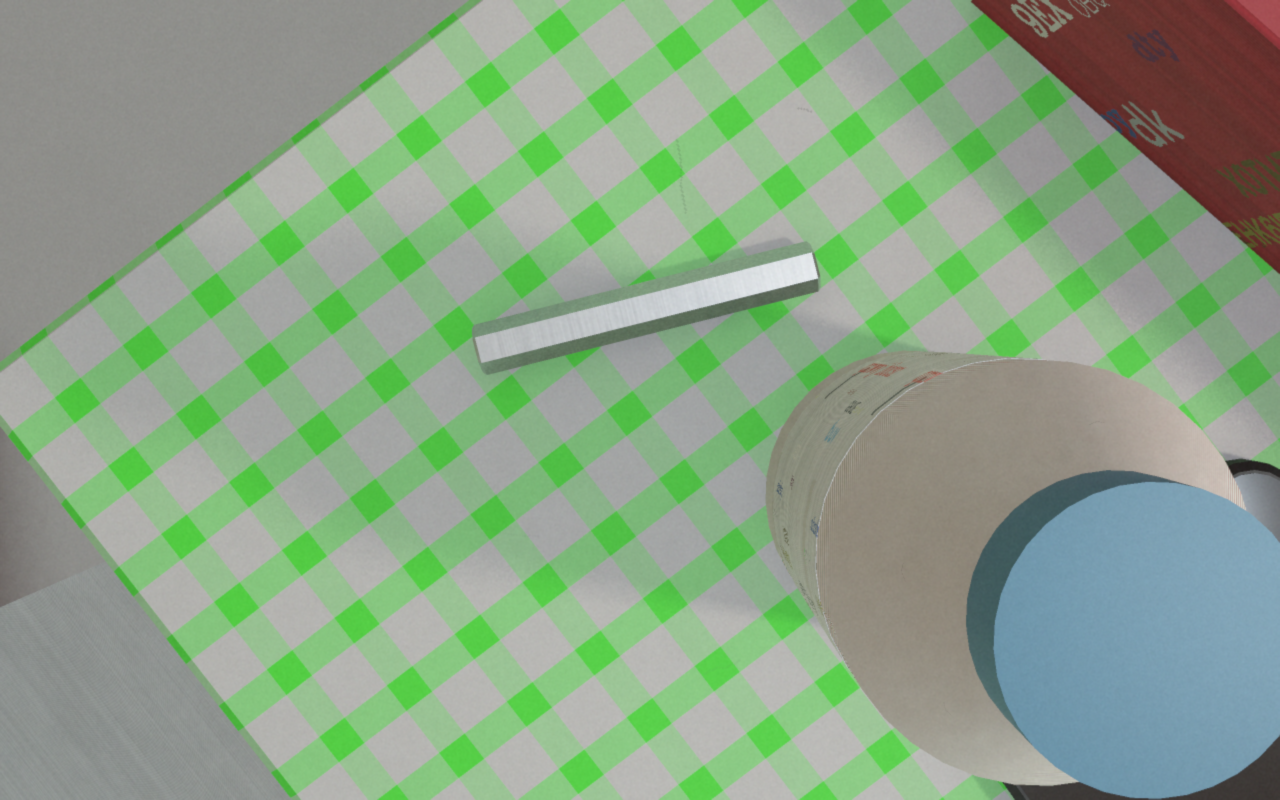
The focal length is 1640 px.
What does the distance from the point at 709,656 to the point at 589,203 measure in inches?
3.28

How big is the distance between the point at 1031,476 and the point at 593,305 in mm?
123

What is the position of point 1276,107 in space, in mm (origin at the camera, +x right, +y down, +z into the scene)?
(89, -41, 228)

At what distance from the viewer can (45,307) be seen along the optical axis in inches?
44.33

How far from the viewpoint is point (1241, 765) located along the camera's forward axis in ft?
0.507

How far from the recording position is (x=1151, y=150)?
0.930 ft

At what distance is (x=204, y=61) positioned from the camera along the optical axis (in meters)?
1.119

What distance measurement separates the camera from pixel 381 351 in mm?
291

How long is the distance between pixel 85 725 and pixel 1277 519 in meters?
0.587

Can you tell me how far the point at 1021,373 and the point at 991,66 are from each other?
0.369 ft

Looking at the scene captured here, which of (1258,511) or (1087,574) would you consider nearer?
(1087,574)

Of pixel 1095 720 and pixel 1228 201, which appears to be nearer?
pixel 1095 720

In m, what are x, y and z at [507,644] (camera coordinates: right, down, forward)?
(-0.024, 0.044, 0.293)

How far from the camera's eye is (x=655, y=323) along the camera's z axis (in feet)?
0.931

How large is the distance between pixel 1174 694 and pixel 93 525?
7.94 inches

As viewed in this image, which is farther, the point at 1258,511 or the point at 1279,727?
the point at 1258,511

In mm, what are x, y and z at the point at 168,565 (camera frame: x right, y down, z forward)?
(-84, 29, 292)

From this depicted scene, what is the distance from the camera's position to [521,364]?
0.286m

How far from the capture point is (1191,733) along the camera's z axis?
0.154 meters

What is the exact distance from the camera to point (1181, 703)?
154mm

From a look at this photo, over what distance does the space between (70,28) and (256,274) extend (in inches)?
36.12
